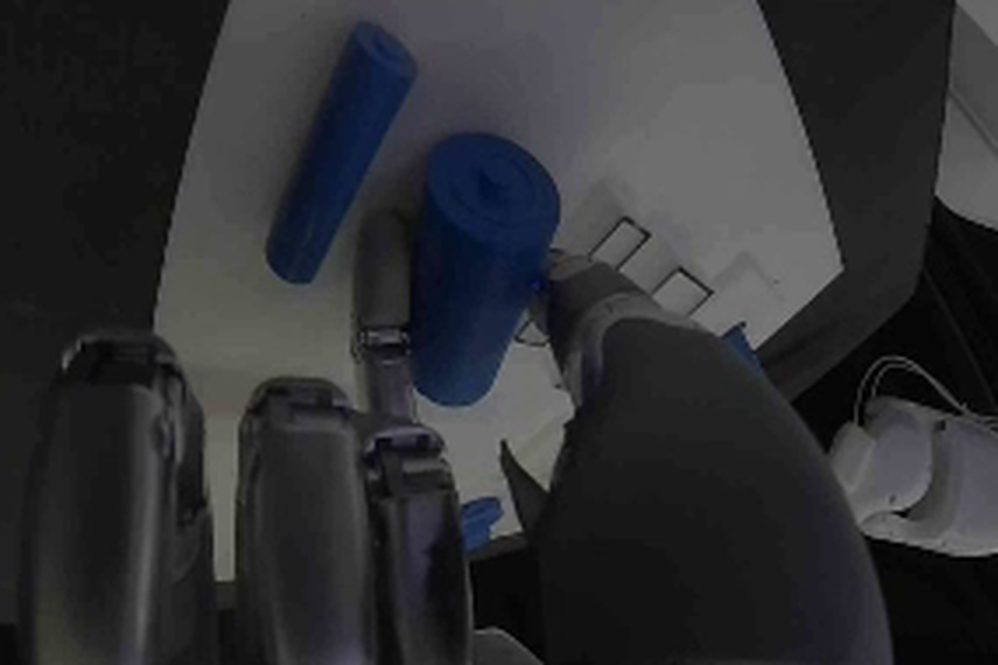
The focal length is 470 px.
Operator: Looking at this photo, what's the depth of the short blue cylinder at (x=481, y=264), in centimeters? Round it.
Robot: 10cm
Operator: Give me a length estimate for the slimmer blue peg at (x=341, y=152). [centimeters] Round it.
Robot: 5cm
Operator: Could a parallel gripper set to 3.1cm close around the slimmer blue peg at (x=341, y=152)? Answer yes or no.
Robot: yes
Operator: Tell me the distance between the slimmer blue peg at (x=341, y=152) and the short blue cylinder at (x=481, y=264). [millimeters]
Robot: 35mm
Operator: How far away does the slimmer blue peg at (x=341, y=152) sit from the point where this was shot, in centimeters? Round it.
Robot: 9cm
